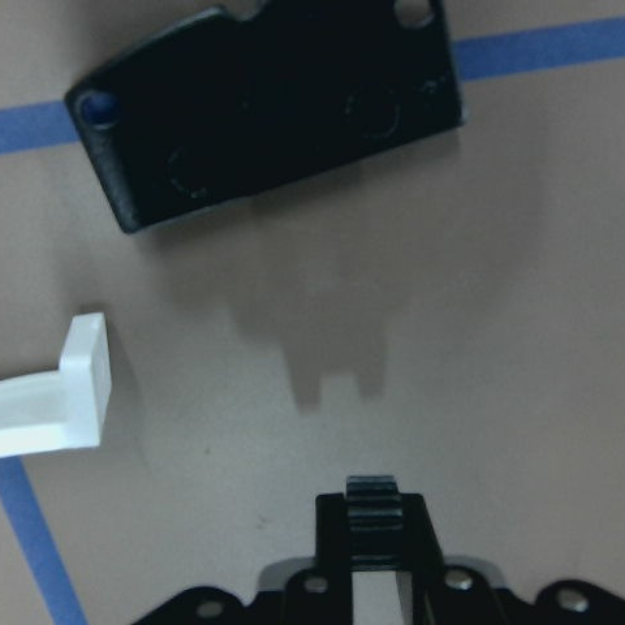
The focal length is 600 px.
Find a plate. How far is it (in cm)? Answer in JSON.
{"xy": [279, 111], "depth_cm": 13.9}
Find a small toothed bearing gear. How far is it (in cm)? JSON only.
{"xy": [374, 503], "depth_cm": 14.8}
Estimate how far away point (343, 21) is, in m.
0.13
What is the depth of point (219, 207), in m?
0.15
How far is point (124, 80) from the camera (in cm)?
13.3
